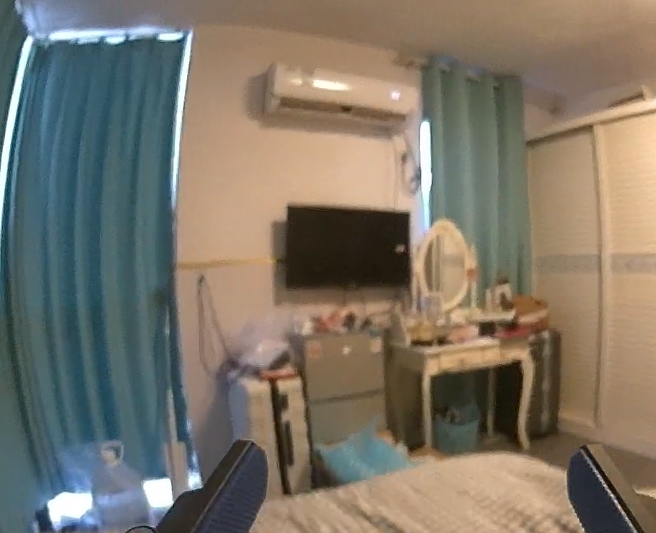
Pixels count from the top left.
Depth estimate for the spot at pixel 548,186, please. Reply in plain English.
Answer:
From where the picture was taken, the spot at pixel 548,186 is about 2.72 meters away.
Estimate the real-world distance between the spot at pixel 222,190 and the spot at pixel 427,384. Reply in plain English.
Answer:
Straight-line distance, the spot at pixel 222,190 to the spot at pixel 427,384: 1.43 meters.
What distance separates the spot at pixel 222,190 from the camera? Reply in plain English.
Answer:
The z-distance from the camera to the spot at pixel 222,190 is 2.25 meters.
